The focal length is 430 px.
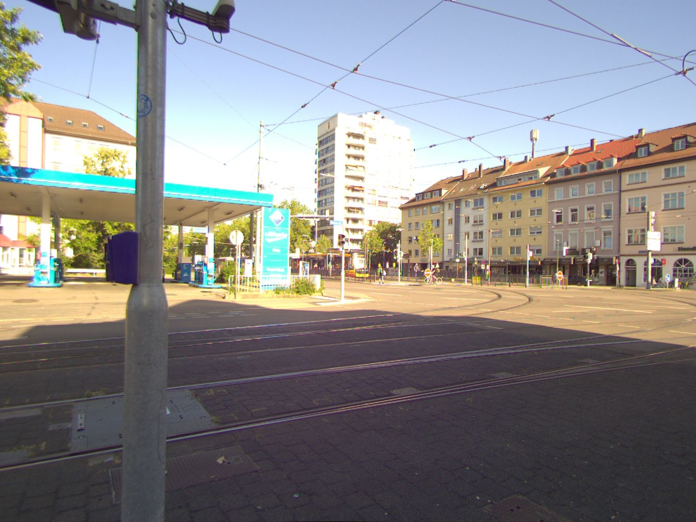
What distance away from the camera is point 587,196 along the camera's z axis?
59284 millimetres

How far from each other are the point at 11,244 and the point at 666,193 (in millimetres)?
73977

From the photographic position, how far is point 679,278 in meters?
50.0

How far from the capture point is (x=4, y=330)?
8.36 metres

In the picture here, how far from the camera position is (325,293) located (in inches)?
792

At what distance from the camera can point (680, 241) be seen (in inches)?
1984

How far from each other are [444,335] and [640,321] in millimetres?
6607

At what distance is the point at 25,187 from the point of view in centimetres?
2030

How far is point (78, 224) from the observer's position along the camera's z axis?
1597 inches

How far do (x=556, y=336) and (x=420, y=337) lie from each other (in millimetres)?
2693

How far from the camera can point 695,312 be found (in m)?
14.0

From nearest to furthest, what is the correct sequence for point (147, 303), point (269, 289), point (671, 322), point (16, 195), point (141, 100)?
point (141, 100)
point (671, 322)
point (147, 303)
point (269, 289)
point (16, 195)

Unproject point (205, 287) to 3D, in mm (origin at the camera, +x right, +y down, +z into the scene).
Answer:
(-7629, 1375, 22518)

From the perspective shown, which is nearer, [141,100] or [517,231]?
[141,100]

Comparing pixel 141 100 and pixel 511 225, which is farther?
pixel 511 225

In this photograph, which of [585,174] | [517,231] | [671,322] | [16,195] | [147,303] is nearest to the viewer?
[671,322]

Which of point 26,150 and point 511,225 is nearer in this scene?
point 26,150

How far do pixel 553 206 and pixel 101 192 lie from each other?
197ft

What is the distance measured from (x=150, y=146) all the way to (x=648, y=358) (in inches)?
300

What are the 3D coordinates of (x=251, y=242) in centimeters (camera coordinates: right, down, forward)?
(-775, -137, 3395)

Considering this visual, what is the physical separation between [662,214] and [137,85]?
2489 inches

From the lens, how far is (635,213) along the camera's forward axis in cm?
5427

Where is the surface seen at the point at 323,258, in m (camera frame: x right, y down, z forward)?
(-3.38, -0.36, 58.20)
